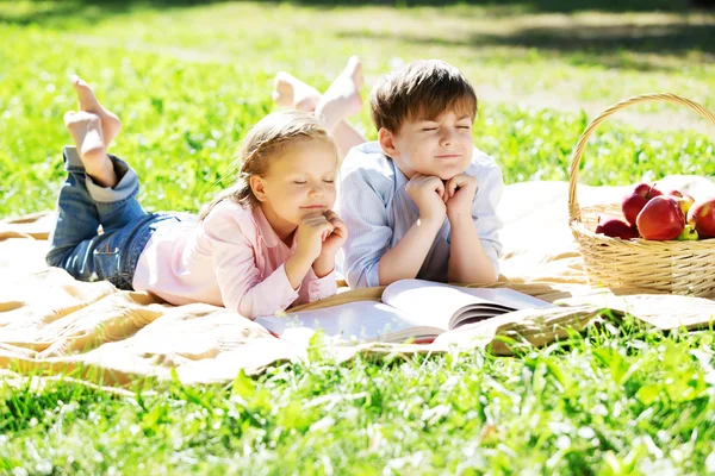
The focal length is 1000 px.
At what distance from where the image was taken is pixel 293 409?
8.48 ft

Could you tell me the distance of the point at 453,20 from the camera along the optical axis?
1664cm

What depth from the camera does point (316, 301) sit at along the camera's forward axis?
3.89 m

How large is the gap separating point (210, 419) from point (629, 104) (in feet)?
6.92

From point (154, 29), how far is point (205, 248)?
41.5 ft

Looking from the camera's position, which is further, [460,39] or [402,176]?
[460,39]

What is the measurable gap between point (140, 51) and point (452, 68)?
894cm

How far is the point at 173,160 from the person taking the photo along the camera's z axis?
634 centimetres

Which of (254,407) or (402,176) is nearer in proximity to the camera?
(254,407)

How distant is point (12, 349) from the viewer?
3.38 metres

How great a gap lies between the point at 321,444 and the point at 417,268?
5.28 ft

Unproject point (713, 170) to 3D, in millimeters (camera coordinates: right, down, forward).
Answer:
(1984, -376, 5598)

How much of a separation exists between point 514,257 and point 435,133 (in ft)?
3.21

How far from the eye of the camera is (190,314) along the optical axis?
146 inches

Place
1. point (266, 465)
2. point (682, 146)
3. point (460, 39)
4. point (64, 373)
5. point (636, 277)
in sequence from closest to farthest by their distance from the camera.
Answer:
1. point (266, 465)
2. point (64, 373)
3. point (636, 277)
4. point (682, 146)
5. point (460, 39)

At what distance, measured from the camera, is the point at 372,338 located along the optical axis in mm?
3420

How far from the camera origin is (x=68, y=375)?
3.12m

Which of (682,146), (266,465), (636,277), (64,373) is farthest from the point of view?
(682,146)

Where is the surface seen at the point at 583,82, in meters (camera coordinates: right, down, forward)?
(2.25, -1.55, 10.01)

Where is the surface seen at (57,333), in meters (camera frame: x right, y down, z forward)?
(-1.07, 0.34, 3.57)

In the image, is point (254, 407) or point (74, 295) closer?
point (254, 407)

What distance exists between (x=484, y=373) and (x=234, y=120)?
445 cm

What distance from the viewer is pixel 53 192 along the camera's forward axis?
5.75 metres
